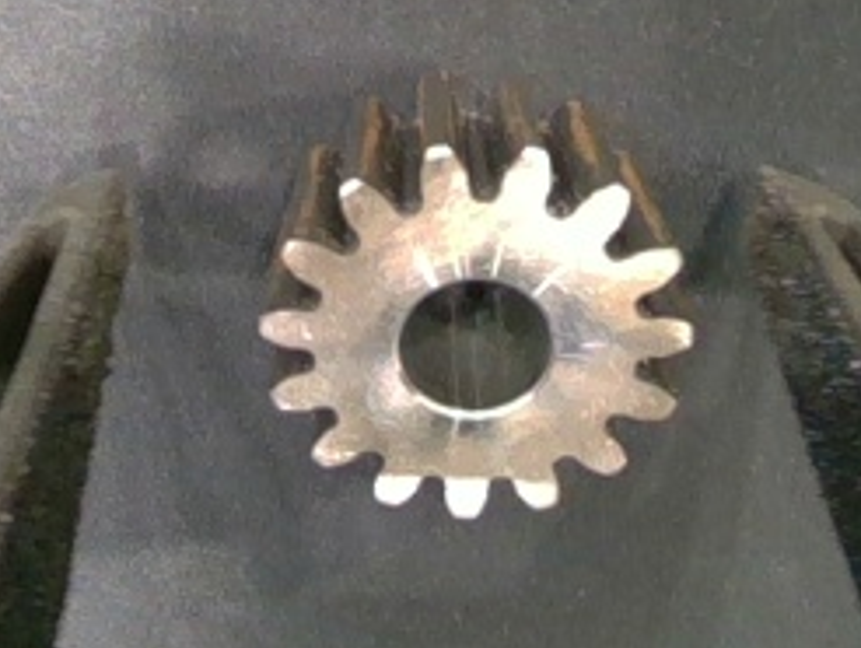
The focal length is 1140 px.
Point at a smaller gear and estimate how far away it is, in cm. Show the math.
Location: (474, 250)
Edges: (278, 258), (685, 347)
Span in pixels = √((685 - 278)² + (347 - 258)²) = 417 px
Physical span ≈ 4.0 cm
Distance from the camera = focal length · physical span / span in pixels = 1140 · 4.0 / 417 = 10.9 cm
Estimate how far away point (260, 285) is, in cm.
13.7
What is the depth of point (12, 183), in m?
0.133
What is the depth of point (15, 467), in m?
0.081
